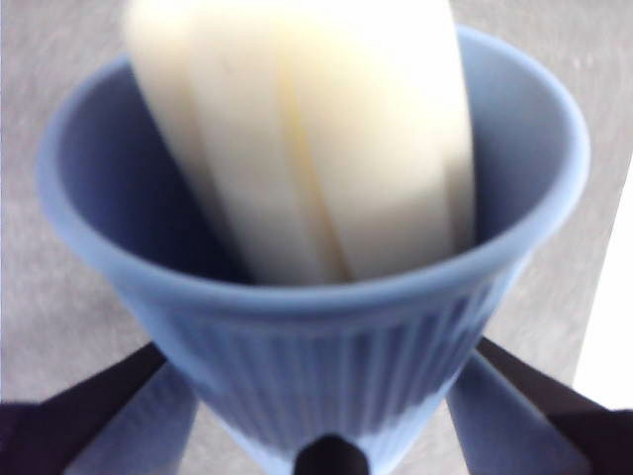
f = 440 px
Operator: Find the real distance, not the image one, between point (347, 281) and point (128, 315).
Robot: The vector from point (347, 281) to point (128, 315) has a length of 13.0 cm.
Operator: Camera-to-point (128, 315) range?
Robot: Point (128, 315) is at a depth of 19.0 cm.
Operator: What distance separates point (179, 67) from point (565, 189)?
Robot: A string stretched from point (179, 67) to point (565, 189) would measure 7.5 cm.
Operator: Would you say point (179, 67) or point (565, 189) is farther from the camera?
Robot: Out of point (179, 67) and point (565, 189), the one further from the camera is point (179, 67).
Operator: For point (347, 281) and point (519, 408), which is farther from the camera?
Robot: Measured from the camera, the farther of point (347, 281) and point (519, 408) is point (347, 281).
Operator: how far away is point (120, 215) from point (247, 212)
Robot: Point (120, 215) lies at a distance from point (247, 212) of about 2.5 cm.
Operator: Camera-to-point (247, 212) range?
Robot: From the viewpoint of this photo, point (247, 212) is 9.8 cm away.
